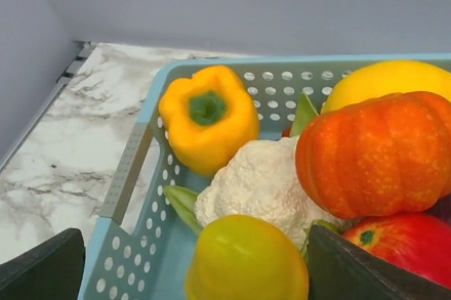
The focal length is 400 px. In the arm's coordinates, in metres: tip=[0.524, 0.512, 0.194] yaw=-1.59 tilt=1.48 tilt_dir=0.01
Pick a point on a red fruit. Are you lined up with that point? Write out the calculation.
Red fruit: pixel (416, 243)
Going straight down, the gripper lands at: (212, 265)
Offset right in the picture ~ 0.086 m
Offset up in the picture ~ 0.010 m
Picture right, in the arm's axes = (cos(yaw), sin(yaw)) = (cos(-1.59), sin(-1.59)) = (-0.019, -1.000)
Picture up, in the arm's axes = (-sin(yaw), cos(yaw)) = (1.000, -0.019)
Move = offset right * picture right + offset up * picture up = 0.086 * (-0.019, -1.000) + 0.010 * (1.000, -0.019) = (0.008, -0.086) m
Target = tip + move = (0.524, 0.512) + (0.008, -0.086) = (0.532, 0.426) m
Length of the move = sqrt(0.008**2 + (-0.086)**2) = 0.086 m
Lined up (within 0.02 m)? 0.086 >= 0.02, so no
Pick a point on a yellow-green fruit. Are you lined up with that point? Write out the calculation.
Yellow-green fruit: pixel (375, 80)
Going straight down, the gripper lands at: (212, 265)
Offset right in the picture ~ 0.096 m
Offset up in the picture ~ 0.125 m
Picture right, in the arm's axes = (cos(yaw), sin(yaw)) = (cos(-1.59), sin(-1.59)) = (-0.019, -1.000)
Picture up, in the arm's axes = (-sin(yaw), cos(yaw)) = (1.000, -0.019)
Move = offset right * picture right + offset up * picture up = 0.096 * (-0.019, -1.000) + 0.125 * (1.000, -0.019) = (0.123, -0.098) m
Target = tip + move = (0.524, 0.512) + (0.123, -0.098) = (0.647, 0.414) m
Length of the move = sqrt(0.123**2 + (-0.098)**2) = 0.157 m
Lined up (within 0.02 m)? 0.157 >= 0.02, so no
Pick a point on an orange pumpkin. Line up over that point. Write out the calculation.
Orange pumpkin: pixel (384, 156)
Going straight down, the gripper lands at: (212, 265)
Offset right in the picture ~ 0.078 m
Offset up in the picture ~ 0.040 m
Picture right, in the arm's axes = (cos(yaw), sin(yaw)) = (cos(-1.59), sin(-1.59)) = (-0.019, -1.000)
Picture up, in the arm's axes = (-sin(yaw), cos(yaw)) = (1.000, -0.019)
Move = offset right * picture right + offset up * picture up = 0.078 * (-0.019, -1.000) + 0.040 * (1.000, -0.019) = (0.039, -0.079) m
Target = tip + move = (0.524, 0.512) + (0.039, -0.079) = (0.563, 0.433) m
Length of the move = sqrt(0.039**2 + (-0.079)**2) = 0.088 m
Lined up before moving (within 0.02 m)? 0.088 >= 0.02, so no
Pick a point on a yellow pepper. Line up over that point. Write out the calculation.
Yellow pepper: pixel (206, 110)
Going straight down, the gripper lands at: (212, 265)
Offset right in the picture ~ -0.017 m
Offset up in the picture ~ 0.141 m
Picture right, in the arm's axes = (cos(yaw), sin(yaw)) = (cos(-1.59), sin(-1.59)) = (-0.019, -1.000)
Picture up, in the arm's axes = (-sin(yaw), cos(yaw)) = (1.000, -0.019)
Move = offset right * picture right + offset up * picture up = -0.017 * (-0.019, -1.000) + 0.141 * (1.000, -0.019) = (0.141, 0.014) m
Target = tip + move = (0.524, 0.512) + (0.141, 0.014) = (0.665, 0.526) m
Length of the move = sqrt(0.141**2 + 0.014**2) = 0.142 m
Lined up before moving (within 0.02 m)? 0.142 >= 0.02, so no
